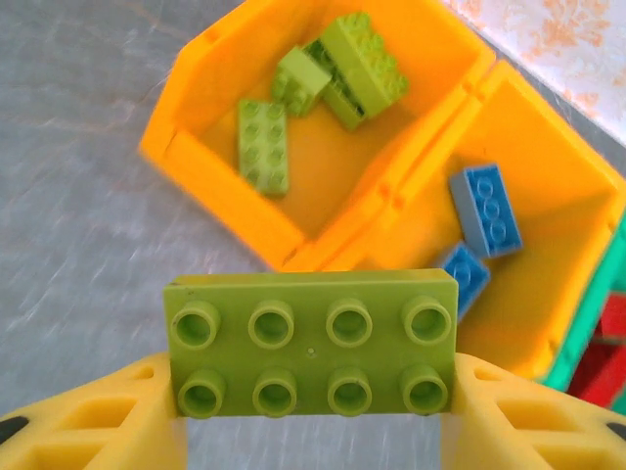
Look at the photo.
### Edge to edge, how wide is the lime green brick seen at <368, 68> (centimeters)? A rough figure will do. Write numbers in words.
three centimetres

### Does the blue brick seen at <479, 193> measure less than 2 centimetres from side to side? Yes or no?
no

### Determine whether the lime eight-stud brick seen at <355, 343> is wider than 2 centimetres. Yes or no?
yes

### How long is the lime green brick seen at <368, 68> in actual size (centimeters)? A rough figure will do. Write numbers in words.
six centimetres

